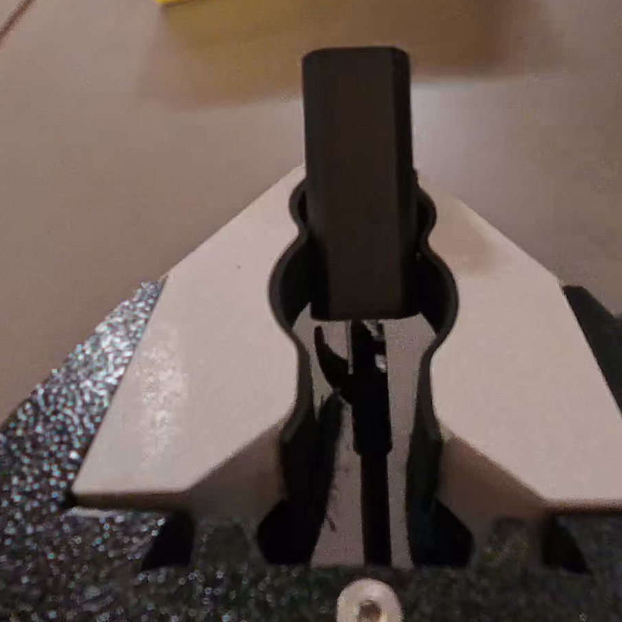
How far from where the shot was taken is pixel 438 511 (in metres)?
0.184

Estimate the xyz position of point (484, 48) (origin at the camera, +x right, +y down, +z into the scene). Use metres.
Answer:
(0.094, -0.143, 0.274)

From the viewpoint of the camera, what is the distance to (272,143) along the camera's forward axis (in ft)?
1.019

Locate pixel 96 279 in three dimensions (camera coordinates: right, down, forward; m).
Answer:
(-0.115, -0.022, 0.317)

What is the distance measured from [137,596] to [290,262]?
0.057 metres

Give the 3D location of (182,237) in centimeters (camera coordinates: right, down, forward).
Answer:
(-6.7, -4.3, 30.4)

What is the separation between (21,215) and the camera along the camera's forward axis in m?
0.381

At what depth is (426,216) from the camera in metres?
0.113

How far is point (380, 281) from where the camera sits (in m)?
0.102

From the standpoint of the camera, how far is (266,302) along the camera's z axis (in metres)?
0.093

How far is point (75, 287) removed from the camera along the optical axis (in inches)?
12.67

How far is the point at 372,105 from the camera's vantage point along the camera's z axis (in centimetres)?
9.7

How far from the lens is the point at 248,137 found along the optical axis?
0.323 meters
